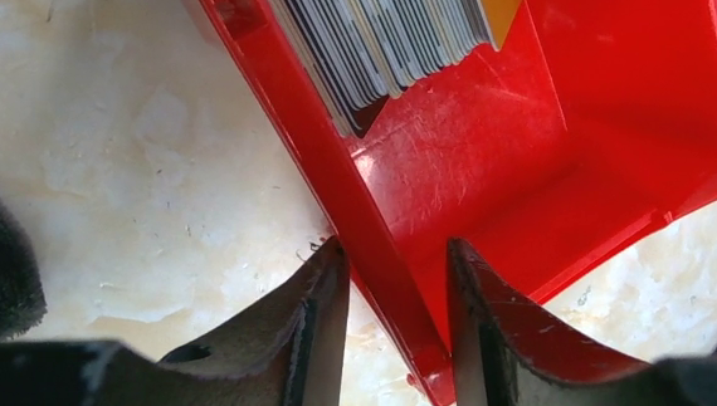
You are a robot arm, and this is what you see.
Q: please estimate depth for pixel x=16, y=279
No need to be exact.
A: 6 inches
Q: How far is pixel x=1, y=123 from me, looking through this camera? No need to be exact.
A: 6 inches
Q: how far away is pixel x=194, y=92 from the camera in this shot
No need to be exact.
A: 7 inches
